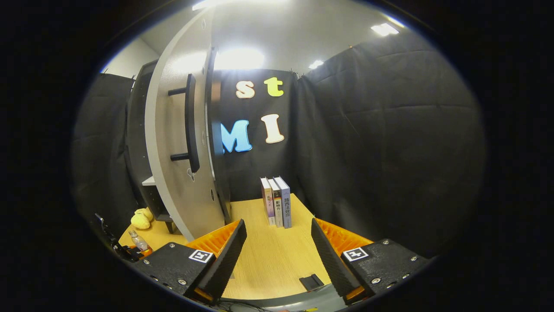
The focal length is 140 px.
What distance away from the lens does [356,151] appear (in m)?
0.735

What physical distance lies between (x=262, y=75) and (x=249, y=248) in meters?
1.648

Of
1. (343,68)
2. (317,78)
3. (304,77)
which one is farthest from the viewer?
(304,77)

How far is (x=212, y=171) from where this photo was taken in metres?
0.468

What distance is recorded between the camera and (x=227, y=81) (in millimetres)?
1127

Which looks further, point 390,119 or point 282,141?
point 282,141

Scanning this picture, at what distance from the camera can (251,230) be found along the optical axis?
597 mm

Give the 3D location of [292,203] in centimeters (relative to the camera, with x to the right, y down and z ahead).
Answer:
(9.7, 32.1, 83.6)

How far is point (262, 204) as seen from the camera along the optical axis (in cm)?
85.5

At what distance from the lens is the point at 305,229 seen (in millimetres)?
584

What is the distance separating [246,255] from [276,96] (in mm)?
1422

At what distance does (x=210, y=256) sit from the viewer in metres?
0.063

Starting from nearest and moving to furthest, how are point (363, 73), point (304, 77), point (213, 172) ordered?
point (213, 172) < point (363, 73) < point (304, 77)

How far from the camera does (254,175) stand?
116.2 cm

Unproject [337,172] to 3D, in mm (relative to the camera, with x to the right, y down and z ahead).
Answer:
(419, 104, 905)

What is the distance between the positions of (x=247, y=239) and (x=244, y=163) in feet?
2.415

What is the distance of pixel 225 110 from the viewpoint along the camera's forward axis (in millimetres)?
1116

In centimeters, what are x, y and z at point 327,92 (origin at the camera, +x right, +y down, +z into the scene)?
(38.5, -58.3, 90.9)

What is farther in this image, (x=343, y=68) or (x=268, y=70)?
(x=268, y=70)

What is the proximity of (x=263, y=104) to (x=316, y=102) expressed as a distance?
1.607ft

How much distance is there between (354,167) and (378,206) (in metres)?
0.314

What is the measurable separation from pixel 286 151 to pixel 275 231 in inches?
32.02

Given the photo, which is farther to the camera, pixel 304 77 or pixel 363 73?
pixel 304 77
